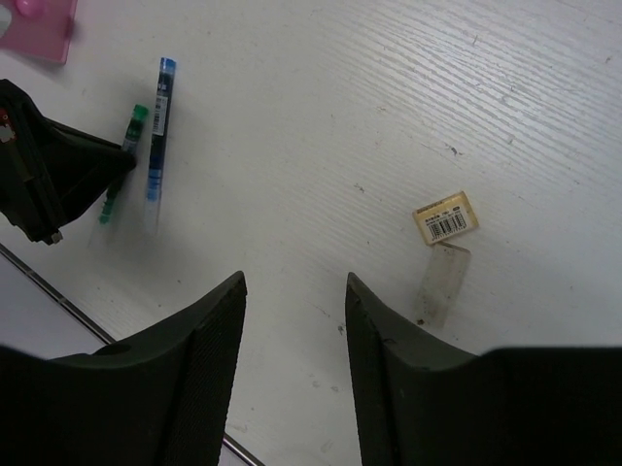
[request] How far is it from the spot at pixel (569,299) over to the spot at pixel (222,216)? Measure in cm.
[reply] approx. 23.9 centimeters
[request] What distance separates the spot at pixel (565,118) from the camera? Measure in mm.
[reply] approx. 203 millimeters
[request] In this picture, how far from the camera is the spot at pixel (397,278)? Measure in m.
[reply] approx. 0.253 meters
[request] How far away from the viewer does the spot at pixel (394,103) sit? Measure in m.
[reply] approx. 0.236 meters
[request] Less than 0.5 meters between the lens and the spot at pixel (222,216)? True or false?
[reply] true
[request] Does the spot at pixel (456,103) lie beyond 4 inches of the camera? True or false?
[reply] true
